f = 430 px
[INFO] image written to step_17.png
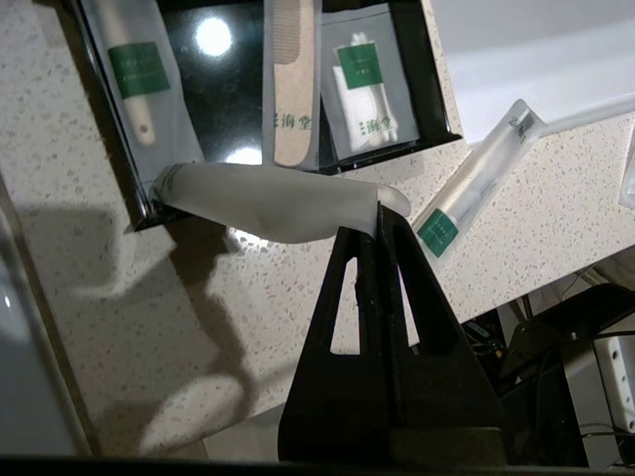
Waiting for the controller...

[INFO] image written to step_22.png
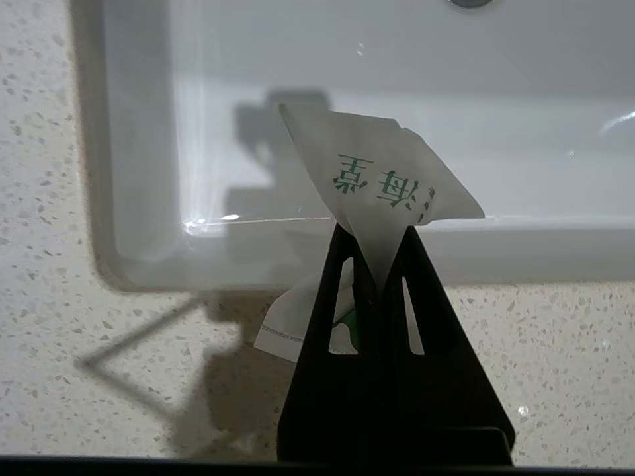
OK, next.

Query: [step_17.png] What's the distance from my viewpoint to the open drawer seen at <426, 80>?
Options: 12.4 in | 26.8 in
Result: 12.4 in
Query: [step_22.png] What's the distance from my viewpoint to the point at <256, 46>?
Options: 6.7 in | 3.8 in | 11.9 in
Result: 11.9 in
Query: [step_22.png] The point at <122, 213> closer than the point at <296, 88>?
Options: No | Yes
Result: Yes
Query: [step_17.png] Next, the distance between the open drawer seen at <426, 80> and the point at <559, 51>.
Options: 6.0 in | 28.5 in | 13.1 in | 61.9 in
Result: 13.1 in
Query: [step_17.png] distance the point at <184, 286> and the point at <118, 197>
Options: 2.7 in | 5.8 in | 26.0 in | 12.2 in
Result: 2.7 in
